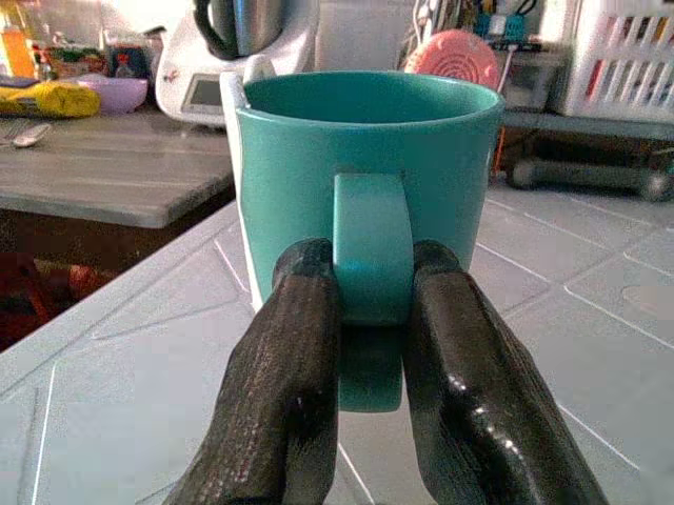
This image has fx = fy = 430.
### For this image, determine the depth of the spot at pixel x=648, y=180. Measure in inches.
20.4

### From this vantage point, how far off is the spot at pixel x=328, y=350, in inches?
2.5

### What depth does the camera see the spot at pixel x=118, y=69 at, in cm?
100.5

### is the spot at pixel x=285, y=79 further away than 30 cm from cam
No.

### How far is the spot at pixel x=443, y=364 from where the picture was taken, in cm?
6.2

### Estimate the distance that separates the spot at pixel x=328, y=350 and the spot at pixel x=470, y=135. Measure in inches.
2.7

